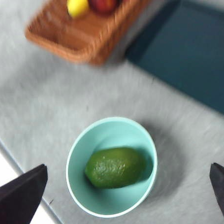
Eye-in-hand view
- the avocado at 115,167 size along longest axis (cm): 8.3
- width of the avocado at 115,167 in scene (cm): 5.0
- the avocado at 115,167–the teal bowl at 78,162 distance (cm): 5.8
